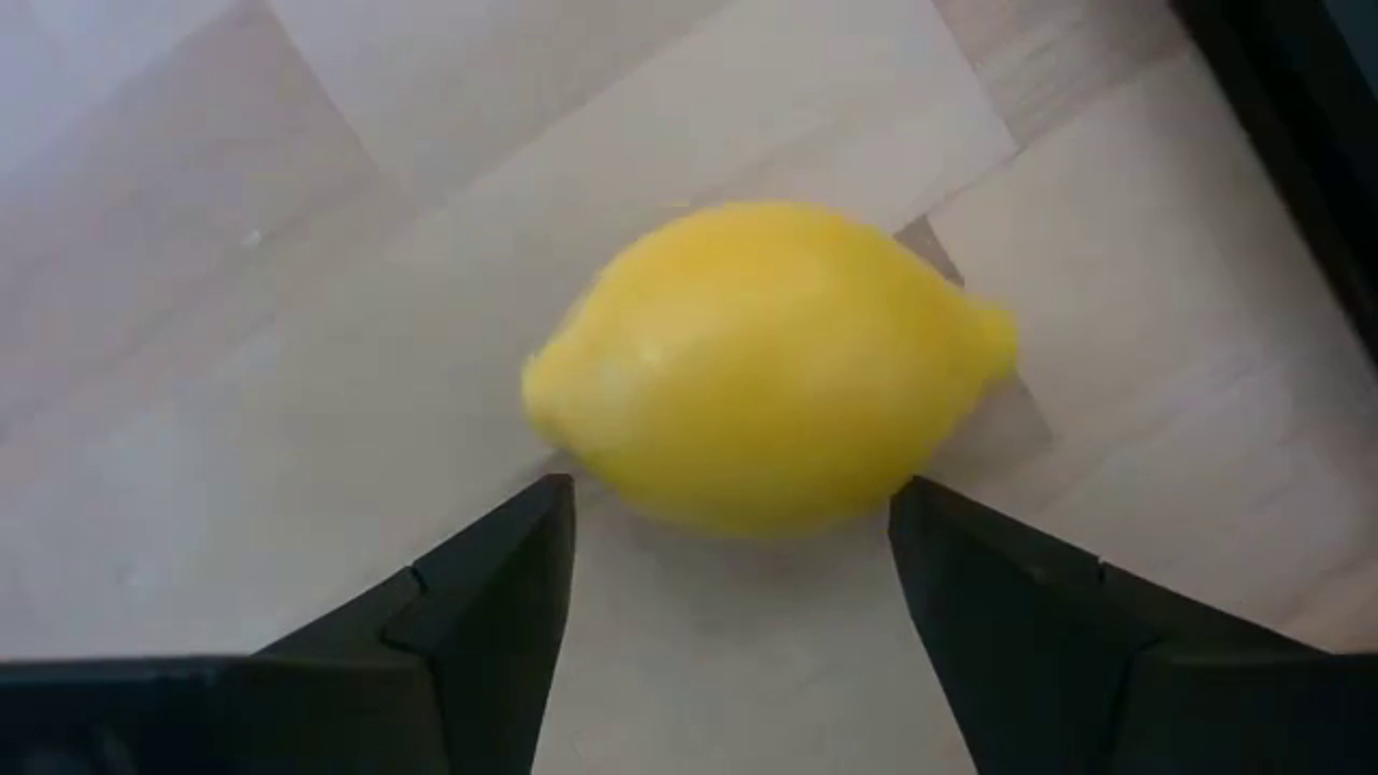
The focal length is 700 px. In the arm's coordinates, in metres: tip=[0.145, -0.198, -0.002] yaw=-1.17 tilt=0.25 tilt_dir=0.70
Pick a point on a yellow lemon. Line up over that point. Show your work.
Yellow lemon: at (767, 362)
Going straight down, the gripper lands at: (754, 507)
Gap right in the image ~ 0.001 m
Gap up in the image ~ 0.025 m
Image right, in the arm's axes = (cos(yaw), sin(yaw)) = (cos(-1.17), sin(-1.17)) = (0.390, -0.921)
Image up, in the arm's axes = (-sin(yaw), cos(yaw)) = (0.921, 0.390)
Move = gap right * image right + gap up * image up = 0.001 * (0.390, -0.921) + 0.025 * (0.921, 0.390) = (0.023, 0.009) m
New position = tip + move = (0.145, -0.198) + (0.023, 0.009) = (0.168, -0.189) m
Distance to move = sqrt(0.023**2 + 0.009**2) = 0.025 m
Already lined up (within 0.02 m)? 0.025 >= 0.02, so no
